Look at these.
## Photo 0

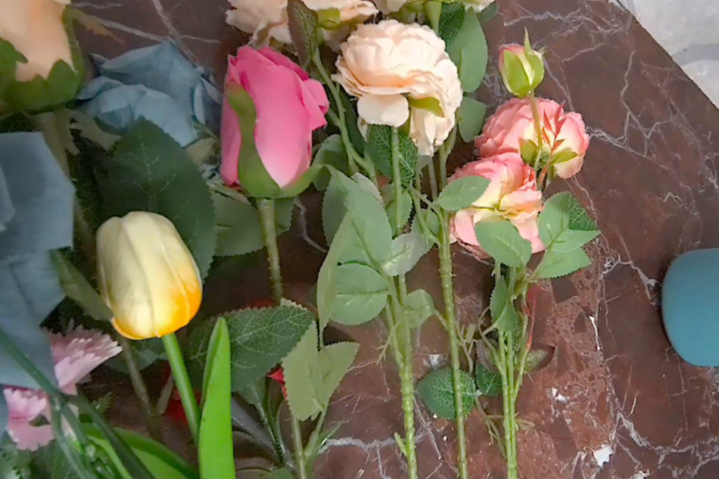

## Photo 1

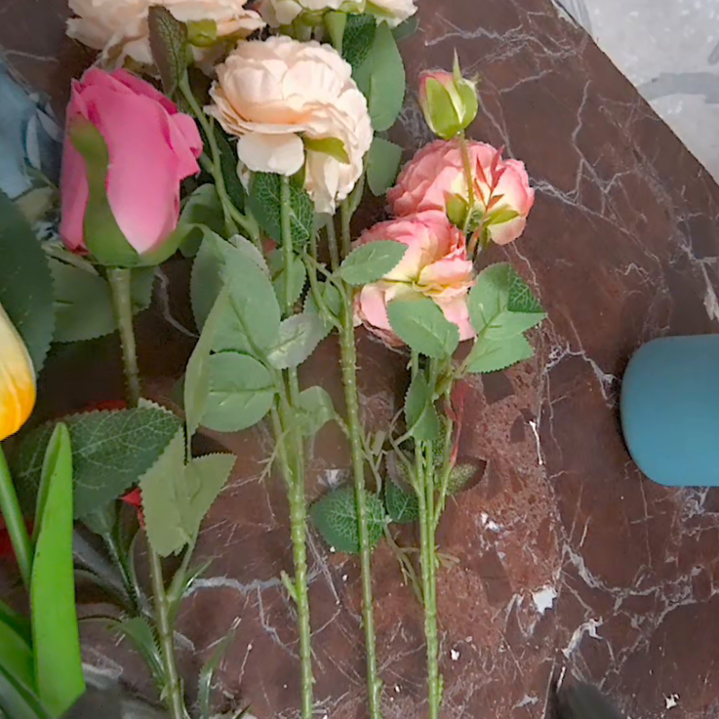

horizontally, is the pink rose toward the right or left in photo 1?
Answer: right
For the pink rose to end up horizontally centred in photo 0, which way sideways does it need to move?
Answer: left
